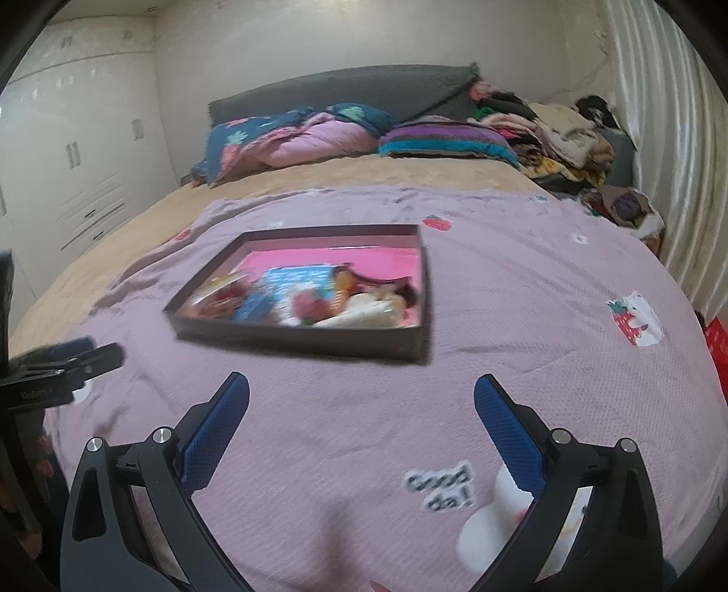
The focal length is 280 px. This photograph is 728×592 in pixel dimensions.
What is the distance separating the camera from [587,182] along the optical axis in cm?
115.9

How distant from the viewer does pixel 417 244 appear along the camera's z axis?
1.301ft

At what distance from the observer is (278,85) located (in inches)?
65.50

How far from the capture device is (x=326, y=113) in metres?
1.214

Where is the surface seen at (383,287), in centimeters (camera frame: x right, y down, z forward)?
(2.3, -1.2, 28.7)

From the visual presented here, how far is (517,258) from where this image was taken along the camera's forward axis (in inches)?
13.80

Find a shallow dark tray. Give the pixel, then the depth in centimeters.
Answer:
(319, 339), 24.6 centimeters

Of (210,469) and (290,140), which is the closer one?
(210,469)

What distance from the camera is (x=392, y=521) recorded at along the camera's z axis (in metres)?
0.138

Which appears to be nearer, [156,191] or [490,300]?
[490,300]

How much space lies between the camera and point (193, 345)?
284 mm

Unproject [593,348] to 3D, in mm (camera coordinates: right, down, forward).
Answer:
(240, 51, 211)

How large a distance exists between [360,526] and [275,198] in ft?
2.354

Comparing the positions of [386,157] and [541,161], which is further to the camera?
[541,161]

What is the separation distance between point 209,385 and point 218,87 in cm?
271.3

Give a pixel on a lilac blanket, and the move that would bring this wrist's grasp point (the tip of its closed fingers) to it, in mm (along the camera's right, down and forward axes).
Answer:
(523,319), offset (171, -15, 130)

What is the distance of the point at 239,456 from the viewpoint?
0.592 feet

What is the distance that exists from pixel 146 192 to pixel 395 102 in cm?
232.5

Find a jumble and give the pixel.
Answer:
(319, 296)

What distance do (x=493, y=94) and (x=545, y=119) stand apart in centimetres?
41.7
